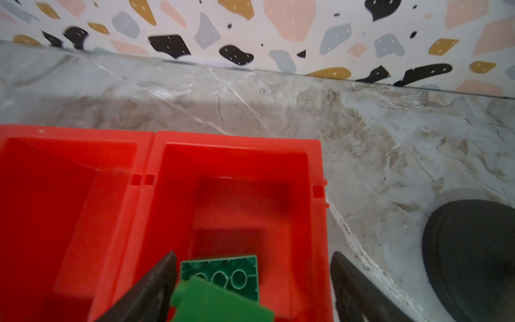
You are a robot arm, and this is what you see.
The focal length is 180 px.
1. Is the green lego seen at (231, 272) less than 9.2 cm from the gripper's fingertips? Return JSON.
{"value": true}
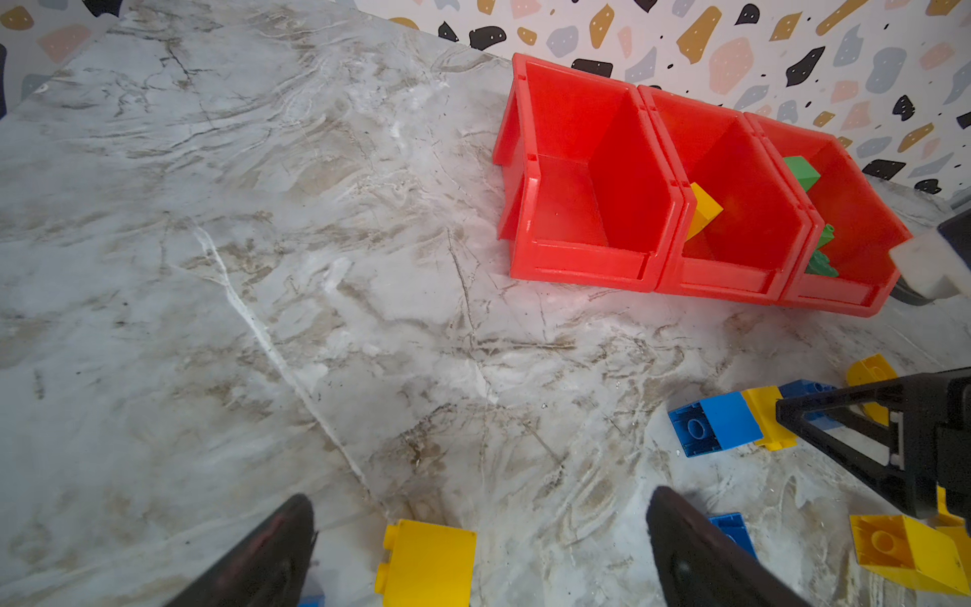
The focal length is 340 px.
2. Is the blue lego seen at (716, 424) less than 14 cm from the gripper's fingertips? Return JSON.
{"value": false}
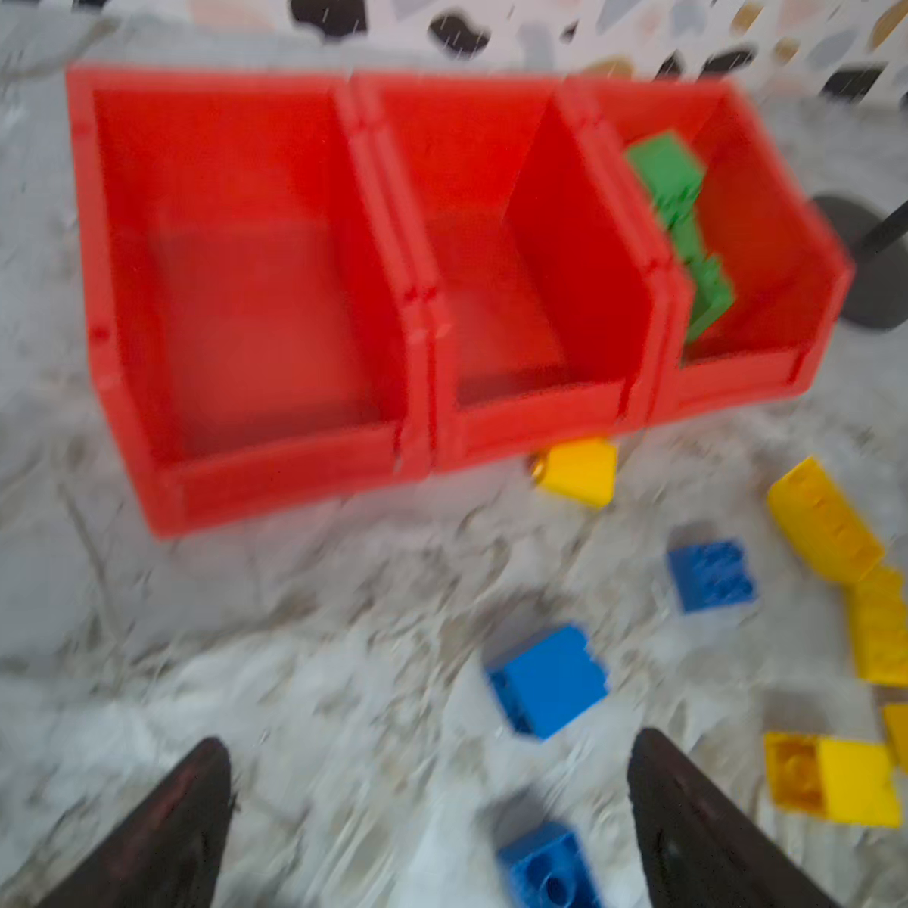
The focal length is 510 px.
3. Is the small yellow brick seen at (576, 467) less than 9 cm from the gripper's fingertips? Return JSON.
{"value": false}
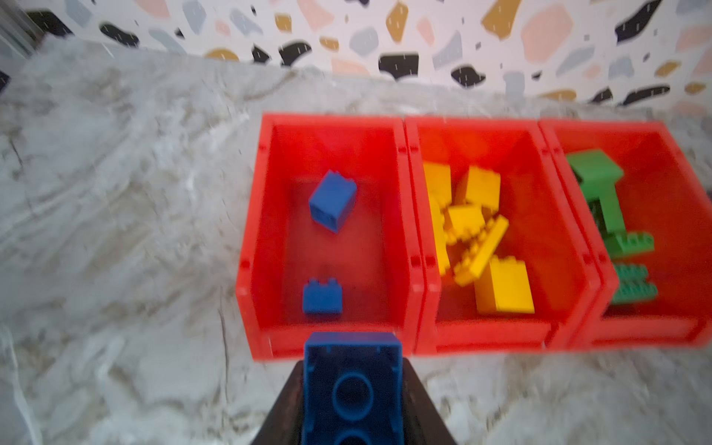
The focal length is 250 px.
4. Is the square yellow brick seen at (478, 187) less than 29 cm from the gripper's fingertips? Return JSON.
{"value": true}
